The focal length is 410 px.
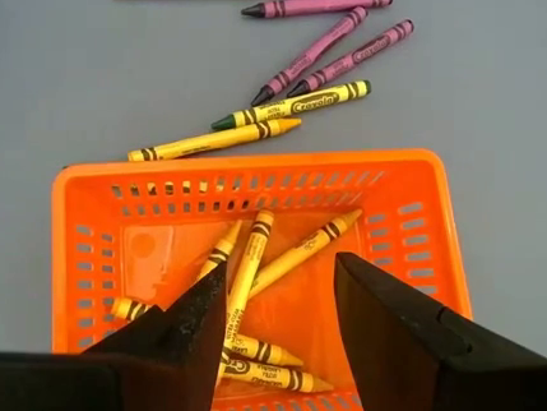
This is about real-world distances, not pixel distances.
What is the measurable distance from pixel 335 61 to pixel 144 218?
136 millimetres

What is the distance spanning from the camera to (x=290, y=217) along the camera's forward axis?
215 millimetres

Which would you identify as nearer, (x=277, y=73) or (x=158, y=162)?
(x=158, y=162)

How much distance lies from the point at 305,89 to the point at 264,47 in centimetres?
3.5

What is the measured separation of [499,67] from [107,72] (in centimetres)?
23.3

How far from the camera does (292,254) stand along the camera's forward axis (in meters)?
0.20

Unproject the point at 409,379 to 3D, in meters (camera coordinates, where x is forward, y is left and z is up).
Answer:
(0.069, -0.022, -0.028)

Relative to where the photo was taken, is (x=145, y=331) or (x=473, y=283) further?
(x=473, y=283)

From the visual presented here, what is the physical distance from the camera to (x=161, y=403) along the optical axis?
48mm

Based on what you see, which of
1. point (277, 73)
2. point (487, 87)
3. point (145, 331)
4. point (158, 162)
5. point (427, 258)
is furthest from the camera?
point (487, 87)

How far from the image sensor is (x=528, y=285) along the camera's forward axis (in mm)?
240

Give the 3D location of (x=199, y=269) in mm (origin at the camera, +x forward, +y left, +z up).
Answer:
(199, 37, -31)

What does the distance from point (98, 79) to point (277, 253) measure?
131 mm

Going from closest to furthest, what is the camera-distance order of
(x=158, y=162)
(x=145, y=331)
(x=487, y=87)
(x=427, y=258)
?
(x=145, y=331)
(x=158, y=162)
(x=427, y=258)
(x=487, y=87)

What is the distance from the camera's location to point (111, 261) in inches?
7.23

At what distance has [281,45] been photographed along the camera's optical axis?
0.775ft

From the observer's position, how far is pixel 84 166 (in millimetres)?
145

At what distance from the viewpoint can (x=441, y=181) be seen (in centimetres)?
17.5

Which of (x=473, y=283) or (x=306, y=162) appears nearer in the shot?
(x=306, y=162)

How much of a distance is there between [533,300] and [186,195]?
19.8cm

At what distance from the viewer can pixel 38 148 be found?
0.20m

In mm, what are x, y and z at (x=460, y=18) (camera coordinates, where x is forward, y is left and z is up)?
(266, -116, 116)

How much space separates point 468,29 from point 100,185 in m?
0.24
